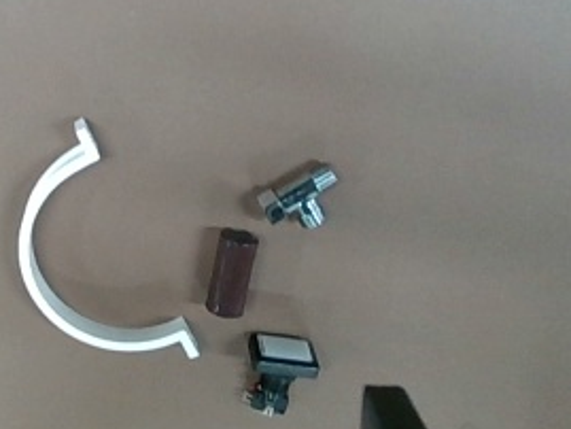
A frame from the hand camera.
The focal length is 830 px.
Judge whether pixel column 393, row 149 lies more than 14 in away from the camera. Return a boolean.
True
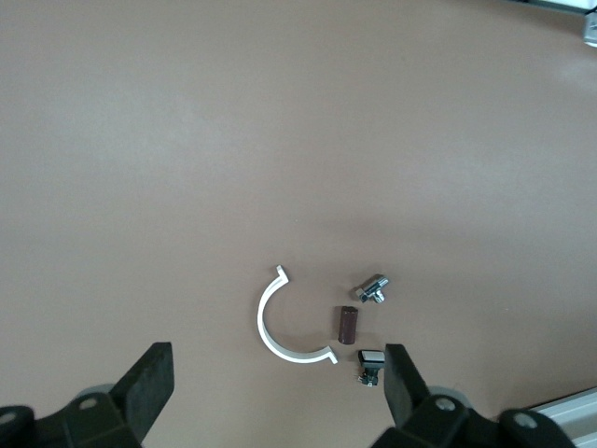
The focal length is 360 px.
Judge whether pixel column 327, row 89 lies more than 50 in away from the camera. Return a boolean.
False
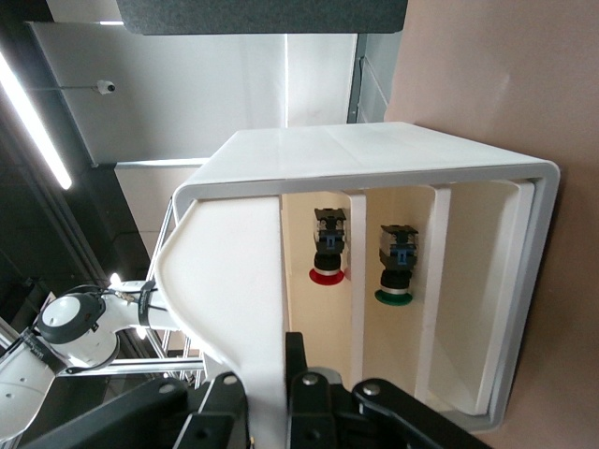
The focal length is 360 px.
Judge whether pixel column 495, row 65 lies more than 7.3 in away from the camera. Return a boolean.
True
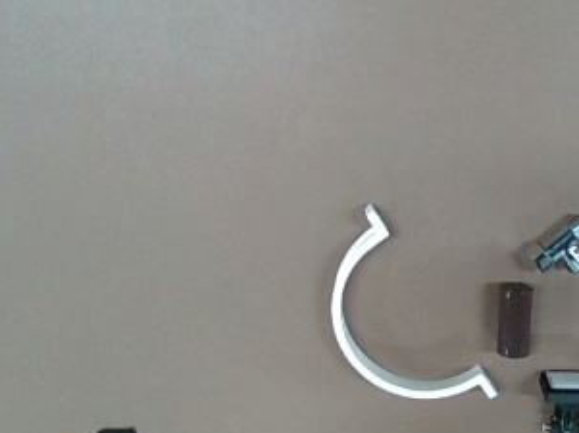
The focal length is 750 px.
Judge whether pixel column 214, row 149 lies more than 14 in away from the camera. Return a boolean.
True
